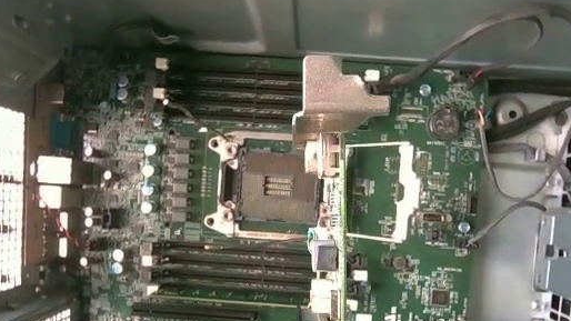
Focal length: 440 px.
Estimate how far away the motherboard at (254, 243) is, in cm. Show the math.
Physical size ≈ 27.8 cm
Opposite edges: (84, 239), (469, 250)
Size in pixels = √((469 - 84)² + (250 - 239)²) = 385 px
Depth = focal length · physical size / size in pixels = 440 · 27.8 / 385 = 31.8 cm
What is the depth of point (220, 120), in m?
0.312
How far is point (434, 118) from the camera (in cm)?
30.2
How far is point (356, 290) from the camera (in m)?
0.301
